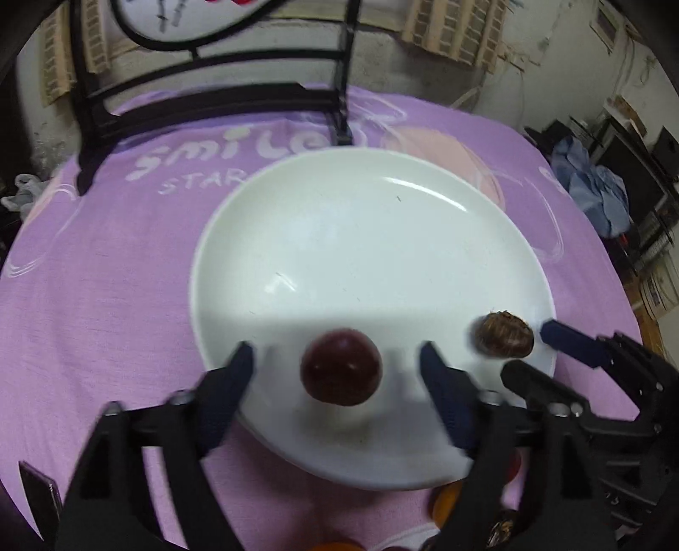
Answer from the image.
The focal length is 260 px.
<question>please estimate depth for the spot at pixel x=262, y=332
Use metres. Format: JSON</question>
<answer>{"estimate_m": 0.146}</answer>
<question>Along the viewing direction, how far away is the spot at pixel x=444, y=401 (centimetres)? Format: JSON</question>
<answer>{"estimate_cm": 7.9}</answer>
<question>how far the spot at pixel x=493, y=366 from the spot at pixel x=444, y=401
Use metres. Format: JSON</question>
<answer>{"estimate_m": 0.103}</answer>
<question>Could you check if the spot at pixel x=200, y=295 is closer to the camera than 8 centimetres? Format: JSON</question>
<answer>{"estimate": false}</answer>
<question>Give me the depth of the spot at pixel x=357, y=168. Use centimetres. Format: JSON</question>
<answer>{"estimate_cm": 21.6}</answer>
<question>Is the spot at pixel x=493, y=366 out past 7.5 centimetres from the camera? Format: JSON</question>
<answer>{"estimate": true}</answer>
